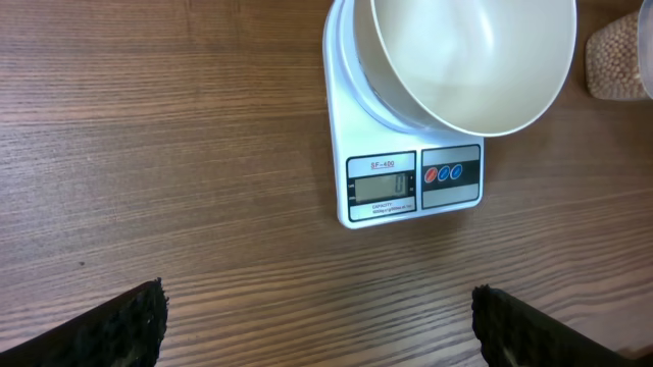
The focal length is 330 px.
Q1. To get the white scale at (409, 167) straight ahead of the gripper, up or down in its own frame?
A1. Down

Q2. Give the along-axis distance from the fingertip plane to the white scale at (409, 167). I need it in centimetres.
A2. 19.6cm

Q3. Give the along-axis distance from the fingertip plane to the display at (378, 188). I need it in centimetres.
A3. 18.1cm

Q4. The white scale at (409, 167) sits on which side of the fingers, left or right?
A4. Right

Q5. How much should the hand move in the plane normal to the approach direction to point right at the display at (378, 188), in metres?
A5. Right by 0.043m; down by 0.055m

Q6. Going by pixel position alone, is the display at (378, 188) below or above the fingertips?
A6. Above

